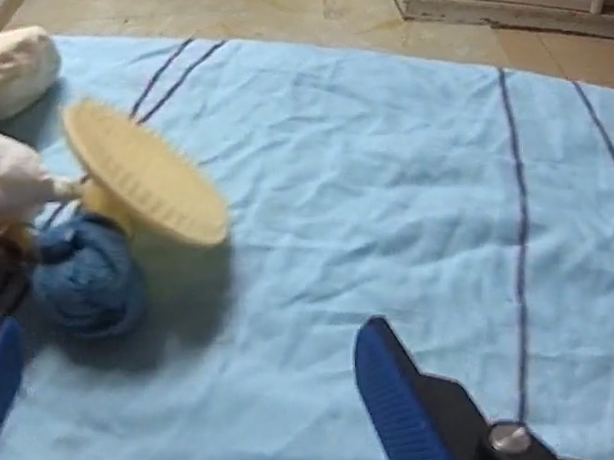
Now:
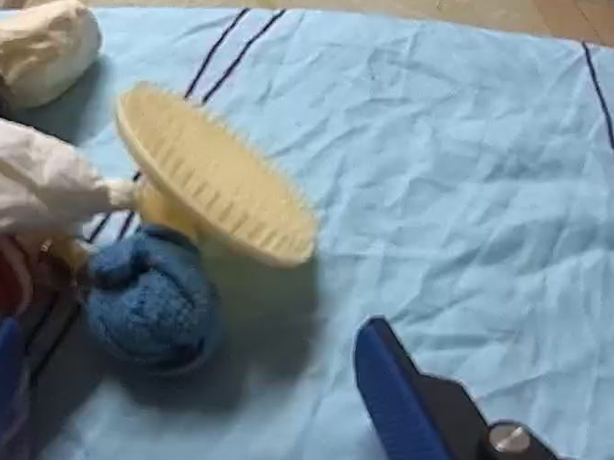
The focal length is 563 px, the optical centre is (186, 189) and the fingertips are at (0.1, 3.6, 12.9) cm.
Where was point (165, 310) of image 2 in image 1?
[94, 277]
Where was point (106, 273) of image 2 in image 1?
[48, 248]
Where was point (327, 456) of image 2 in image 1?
[231, 409]
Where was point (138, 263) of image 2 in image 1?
[75, 241]
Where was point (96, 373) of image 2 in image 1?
[39, 336]
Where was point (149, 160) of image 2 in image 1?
[93, 165]
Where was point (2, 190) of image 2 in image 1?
out of view
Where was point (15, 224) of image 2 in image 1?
out of view
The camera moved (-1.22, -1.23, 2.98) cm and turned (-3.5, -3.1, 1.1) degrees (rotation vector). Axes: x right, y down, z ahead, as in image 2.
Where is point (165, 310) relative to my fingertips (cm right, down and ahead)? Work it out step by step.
In image 1: (94, 277)
Lens distortion: small
With the camera's turn undone = (94, 277) rotated by (3.5, 3.1, -1.1) degrees = (127, 243)
Shift in y = 243 - 310 = -67 px
Pixels from centre = 243 - 189 = 54 px
Depth = (focal length * move down - pixels from centre * move ahead) / shift = (563 * (-1.23) - 54 * 2.98) / (-67) = (-692.49 - 160.92) / (-67) = -853.41 / (-67) = 12.7 cm
Right of the camera = (x - centre x) * depth / focal length = (165 - 186) * 12.7 / 563 = -0.5 cm
Down from the camera = (y - centre y) * depth / focal length = (310 - 189) * 12.7 / 563 = 2.7 cm
Offset = (right, down, depth) - fingertips = (-0.5, 2.7, 12.7) - (0.1, 3.6, 12.9) = (-0.6, -0.9, -0.2) cm
If I closed now, would that point be between the fingertips? yes
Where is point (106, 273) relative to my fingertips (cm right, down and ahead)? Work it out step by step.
In image 1: (48, 248)
Lens distortion: small
With the camera's turn undone = (48, 248) rotated by (3.5, 3.1, -1.1) degrees = (81, 215)
Shift in y = 215 - 273 = -58 px
Pixels from centre = 215 - 189 = 26 px
Depth = (focal length * move down - pixels from centre * move ahead) / shift = (563 * (-1.23) - 26 * 2.98) / (-58) = (-692.49 - 77.48) / (-58) = -769.97 / (-58) = 13.3 cm
Right of the camera = (x - centre x) * depth / focal length = (106 - 186) * 13.3 / 563 = -1.9 cm
Down from the camera = (y - centre y) * depth / focal length = (273 - 189) * 13.3 / 563 = 2.0 cm
Offset = (right, down, depth) - fingertips = (-1.9, 2.0, 13.3) - (0.1, 3.6, 12.9) = (-2.0, -1.6, 0.4) cm
If I closed now, would that point be between the fingertips? maybe
